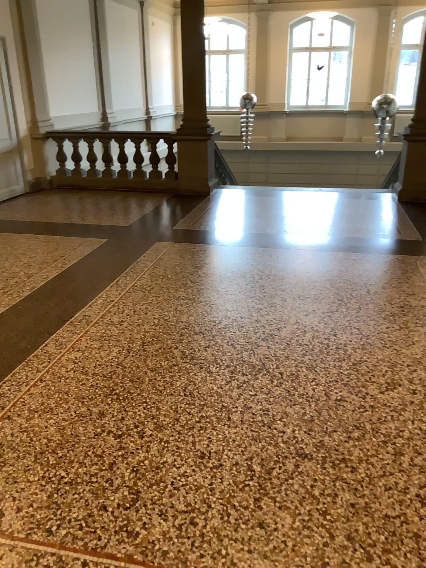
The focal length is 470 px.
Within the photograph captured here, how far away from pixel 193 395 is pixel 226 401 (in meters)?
0.18

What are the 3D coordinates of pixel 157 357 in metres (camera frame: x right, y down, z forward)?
(-0.33, 0.48, 2.83)

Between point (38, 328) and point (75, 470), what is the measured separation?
4.74 feet

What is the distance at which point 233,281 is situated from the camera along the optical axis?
12.9 ft

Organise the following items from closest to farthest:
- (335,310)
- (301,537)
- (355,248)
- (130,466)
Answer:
(301,537)
(130,466)
(335,310)
(355,248)

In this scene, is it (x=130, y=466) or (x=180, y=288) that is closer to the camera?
(x=130, y=466)

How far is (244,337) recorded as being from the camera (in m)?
3.04

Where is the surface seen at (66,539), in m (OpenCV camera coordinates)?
(-0.52, 0.93, 1.67)

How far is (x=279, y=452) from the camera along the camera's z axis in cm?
206

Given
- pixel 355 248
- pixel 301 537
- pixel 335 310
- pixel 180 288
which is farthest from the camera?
pixel 355 248

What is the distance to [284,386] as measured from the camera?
2.54 meters

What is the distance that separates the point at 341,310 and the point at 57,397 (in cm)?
201

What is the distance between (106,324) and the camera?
3232mm

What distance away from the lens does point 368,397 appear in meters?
2.43

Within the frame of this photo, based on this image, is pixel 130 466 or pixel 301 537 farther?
pixel 130 466

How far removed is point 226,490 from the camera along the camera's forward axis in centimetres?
187

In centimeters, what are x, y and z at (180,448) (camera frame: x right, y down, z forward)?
(-14, 76, 210)

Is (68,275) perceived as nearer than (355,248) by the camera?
Yes

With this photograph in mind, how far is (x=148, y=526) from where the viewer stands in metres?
1.72

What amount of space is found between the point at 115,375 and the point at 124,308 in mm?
873

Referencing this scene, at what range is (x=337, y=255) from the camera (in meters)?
4.50

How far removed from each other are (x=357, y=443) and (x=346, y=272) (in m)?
2.18

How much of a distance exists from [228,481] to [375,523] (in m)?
0.57
